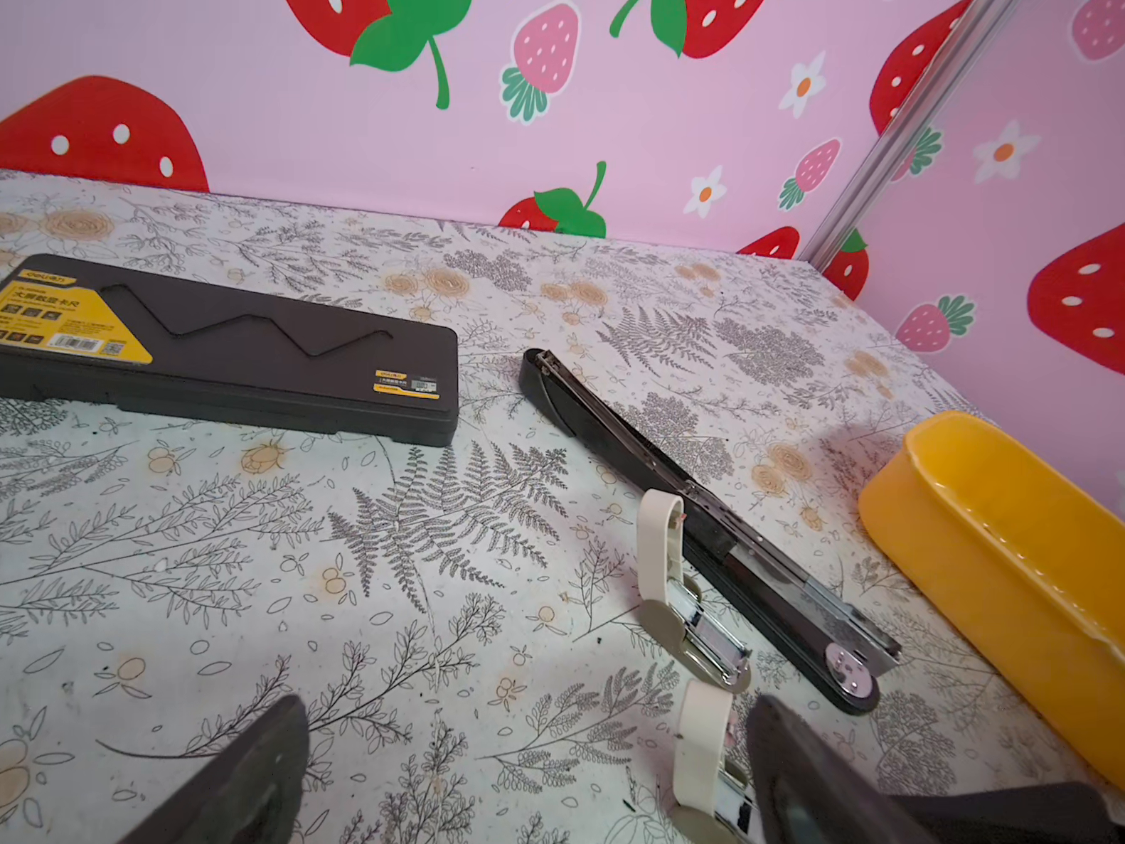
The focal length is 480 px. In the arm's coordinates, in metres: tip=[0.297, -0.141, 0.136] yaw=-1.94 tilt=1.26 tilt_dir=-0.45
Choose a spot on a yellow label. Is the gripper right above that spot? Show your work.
Yellow label: pixel (64, 321)
Going straight down, the gripper lands at: (442, 838)
Offset right in the picture: about -0.227 m
Offset up in the picture: about 0.195 m
Picture right, in the arm's axes = (cos(yaw), sin(yaw)) = (cos(-1.94), sin(-1.94)) = (-0.361, -0.933)
Picture up, in the arm's axes = (-sin(yaw), cos(yaw)) = (0.933, -0.361)
Move = offset right * picture right + offset up * picture up = -0.227 * (-0.361, -0.933) + 0.195 * (0.933, -0.361) = (0.264, 0.141) m
New position = tip + move = (0.297, -0.141) + (0.264, 0.141) = (0.561, 0.000) m
Length of the move = sqrt(0.264^2 + 0.141^2) = 0.299 m
Lined up (within 0.02 m)? 0.299 >= 0.02, so no
